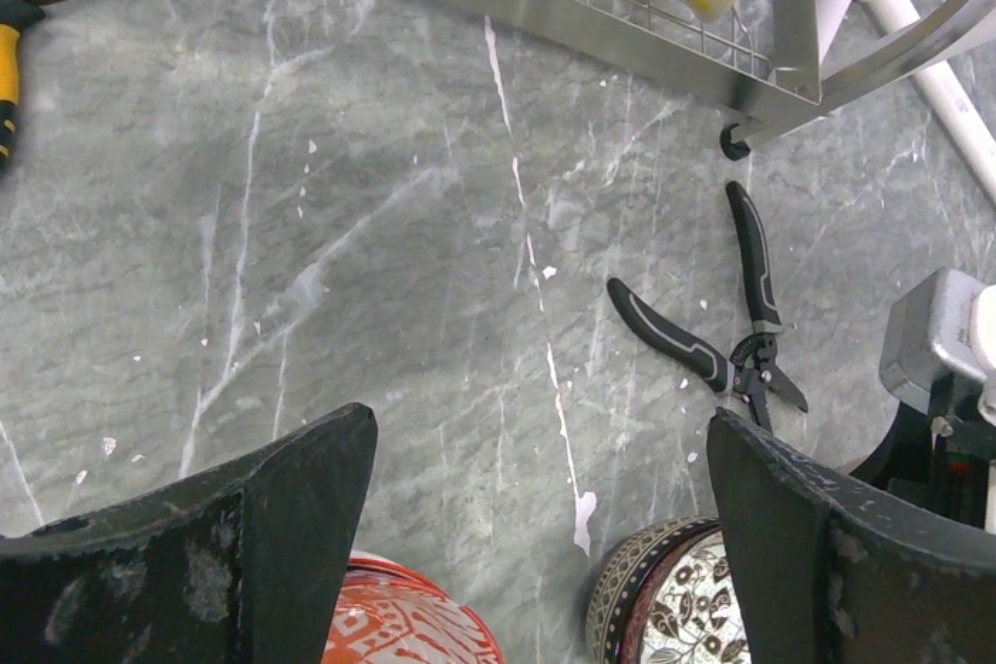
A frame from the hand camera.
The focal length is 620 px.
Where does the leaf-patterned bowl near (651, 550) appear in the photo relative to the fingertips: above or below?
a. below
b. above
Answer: a
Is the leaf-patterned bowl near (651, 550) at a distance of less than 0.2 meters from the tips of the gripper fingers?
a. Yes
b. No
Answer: a
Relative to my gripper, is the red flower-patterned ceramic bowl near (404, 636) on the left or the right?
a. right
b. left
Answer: b
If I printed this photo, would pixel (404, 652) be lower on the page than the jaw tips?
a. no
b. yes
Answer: b
